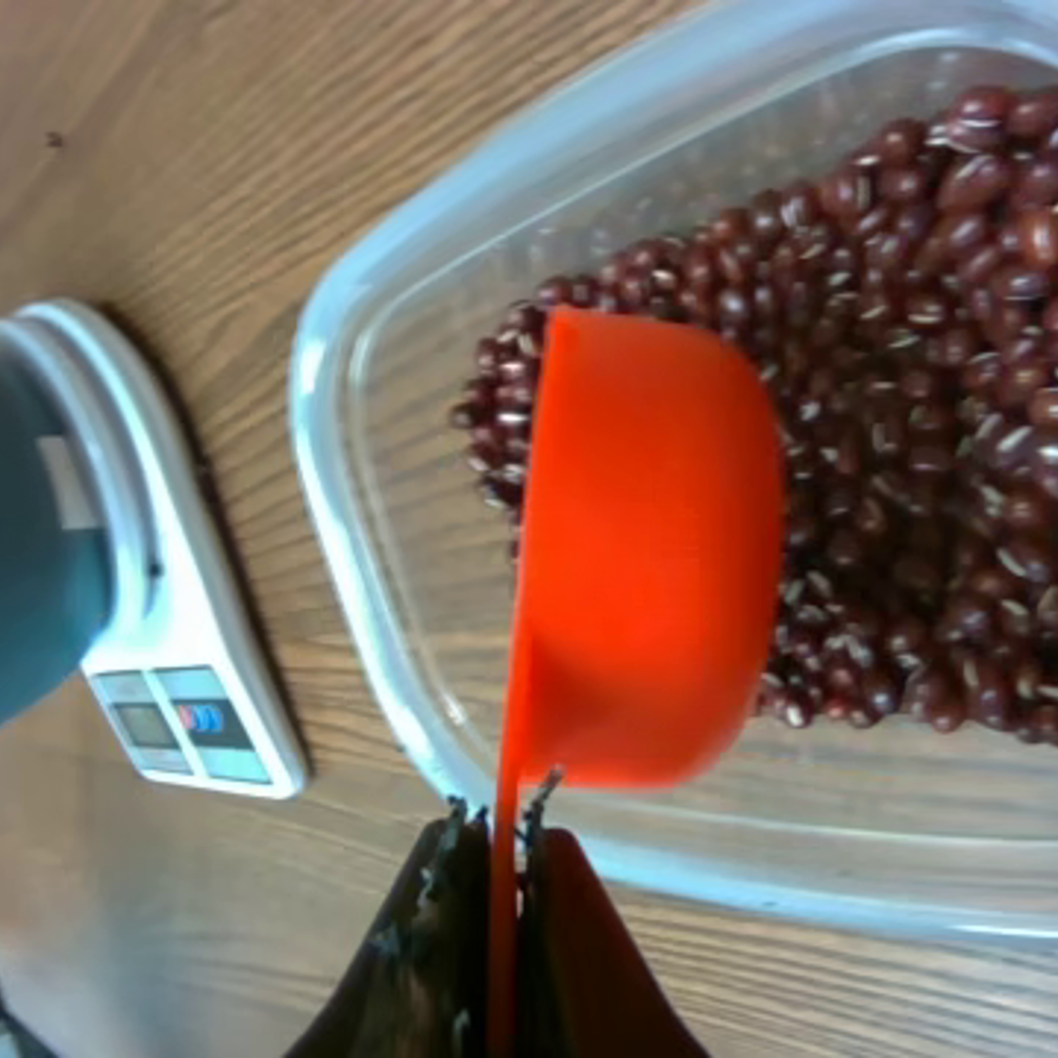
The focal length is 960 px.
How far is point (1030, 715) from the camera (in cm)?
13.5
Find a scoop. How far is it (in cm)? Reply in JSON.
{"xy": [653, 471], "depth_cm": 10.4}
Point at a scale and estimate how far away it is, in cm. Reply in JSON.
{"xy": [174, 671], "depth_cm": 39.7}
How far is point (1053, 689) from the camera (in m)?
0.131
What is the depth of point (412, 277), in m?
0.160
